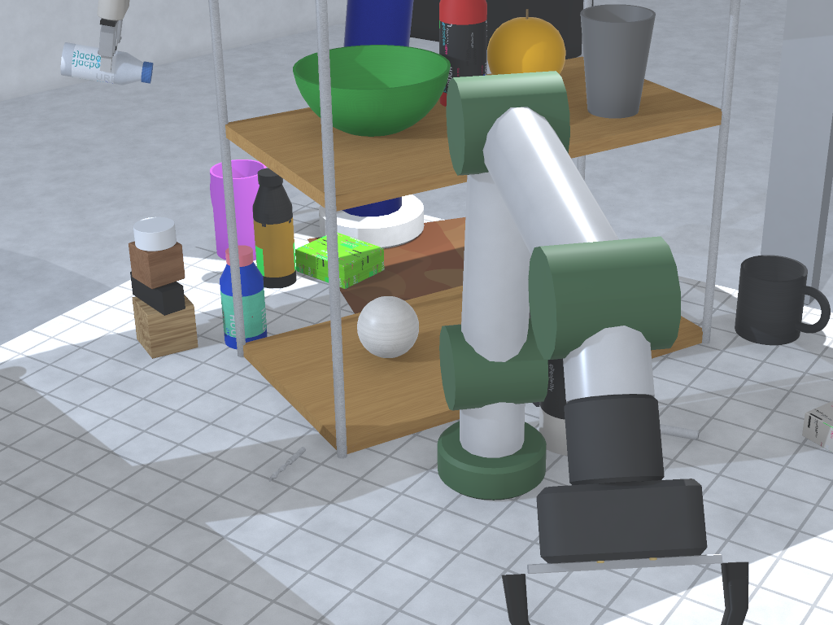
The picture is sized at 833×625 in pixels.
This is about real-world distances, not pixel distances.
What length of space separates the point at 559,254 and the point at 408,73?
1.864ft

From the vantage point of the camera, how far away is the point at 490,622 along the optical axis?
43.73 inches

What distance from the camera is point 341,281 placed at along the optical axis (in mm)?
1676

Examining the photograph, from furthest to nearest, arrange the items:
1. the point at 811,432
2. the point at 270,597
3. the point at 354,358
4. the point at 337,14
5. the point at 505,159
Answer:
the point at 337,14 > the point at 354,358 > the point at 811,432 > the point at 270,597 > the point at 505,159

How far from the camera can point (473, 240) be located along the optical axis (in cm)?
115.8

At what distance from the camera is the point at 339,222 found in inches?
70.07

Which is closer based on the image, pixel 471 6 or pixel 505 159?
pixel 505 159

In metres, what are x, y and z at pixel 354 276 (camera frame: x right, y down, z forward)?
(-0.076, -0.044, 1.683)

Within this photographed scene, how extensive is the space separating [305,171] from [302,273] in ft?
1.480

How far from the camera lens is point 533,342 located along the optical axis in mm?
1227

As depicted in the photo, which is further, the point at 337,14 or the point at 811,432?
the point at 337,14

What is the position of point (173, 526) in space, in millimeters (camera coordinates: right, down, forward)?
(-219, 192, 1238)

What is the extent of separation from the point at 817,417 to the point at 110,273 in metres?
2.251

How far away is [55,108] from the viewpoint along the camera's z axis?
443.3 centimetres

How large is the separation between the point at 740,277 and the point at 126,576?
0.756 metres

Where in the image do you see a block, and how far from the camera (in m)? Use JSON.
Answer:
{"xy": [160, 296], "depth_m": 1.493}

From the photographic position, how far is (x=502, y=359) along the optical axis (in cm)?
121.7

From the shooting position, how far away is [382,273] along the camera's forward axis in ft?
5.637
